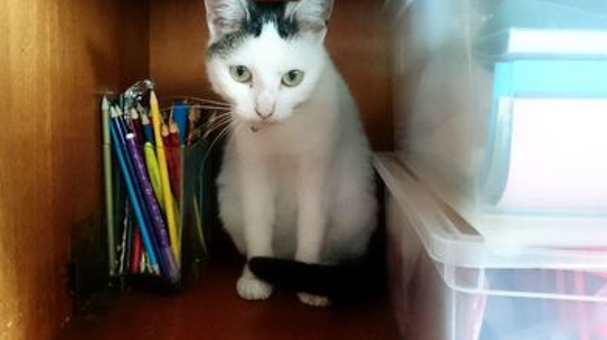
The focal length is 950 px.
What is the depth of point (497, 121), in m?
0.62
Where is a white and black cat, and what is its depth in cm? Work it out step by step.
Position in the image: (286, 138)
Edges: (261, 2), (317, 303)
Apparent size = √((317 − 261)² + (303 − 2)²) = 306 px
Actual size ≈ 30.1 cm
Distance = focal length × actual size ÷ apparent size = 950 × 30.1 ÷ 306 = 93.4 cm
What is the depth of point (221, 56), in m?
0.91
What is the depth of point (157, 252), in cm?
91.2
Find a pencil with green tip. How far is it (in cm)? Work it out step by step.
Position in the image: (109, 188)
Edges: (104, 98), (112, 275)
Apparent size = √((112 − 104)² + (275 − 98)²) = 177 px
Actual size ≈ 16.9 cm
Distance = focal length × actual size ÷ apparent size = 950 × 16.9 ÷ 177 = 90.7 cm
